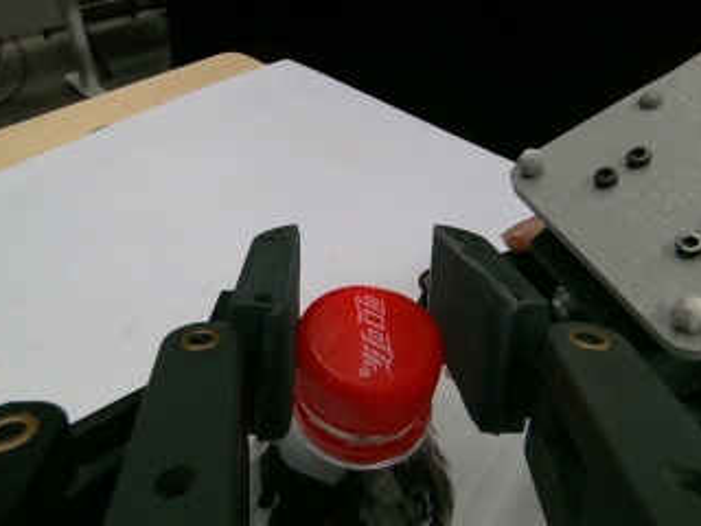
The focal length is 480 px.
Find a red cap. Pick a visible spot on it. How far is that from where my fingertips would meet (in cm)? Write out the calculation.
Where the fingertips would meet: pixel (373, 294), depth ≈ 11.4 cm
Red cap: pixel (366, 358), depth ≈ 9.0 cm
Ahead = object depth - fingertip depth = 9.0 - 11.4 = -2.4 cm
Right of the fingertips ≈ -0.3 cm
Down from the fingertips ≈ 1.1 cm
Total distance = √(ahead² + right² + down²) = √((-2.4)² + (-0.3)² + 1.1²) = 2.7 cm
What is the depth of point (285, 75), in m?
0.574
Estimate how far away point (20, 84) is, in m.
1.550
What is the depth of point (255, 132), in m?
0.481
